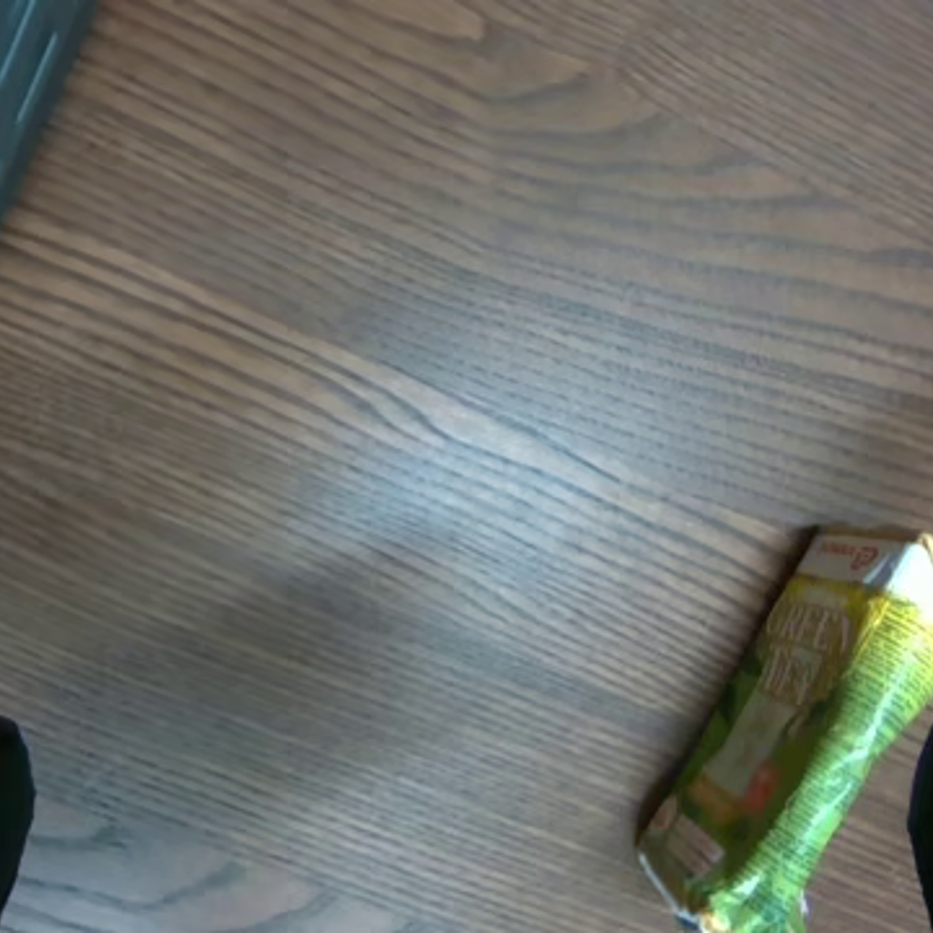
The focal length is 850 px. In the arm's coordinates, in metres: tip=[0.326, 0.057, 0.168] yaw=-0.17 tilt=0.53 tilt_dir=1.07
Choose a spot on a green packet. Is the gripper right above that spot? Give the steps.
Green packet: at (887, 610)
Where the gripper would land: (352, 597)
Error right in the picture ≈ 0.150 m
Error up in the picture ≈ 0.000 m
Picture right, in the arm's axes = (cos(yaw), sin(yaw)) = (cos(-0.17), sin(-0.17)) = (0.986, -0.169)
Picture up, in the arm's axes = (-sin(yaw), cos(yaw)) = (0.169, 0.986)
Move = error right · picture right + error up · picture up = 0.150 · (0.986, -0.169) + 0.000 · (0.169, 0.986) = (0.148, -0.025) m
Goal = tip + move = (0.326, 0.057) + (0.148, -0.025) = (0.474, 0.032) m
Length of the move = √(0.148² + (-0.025)²) = 0.150 m
Lined up (within 0.02 m)? 0.150 ≥ 0.02, so no
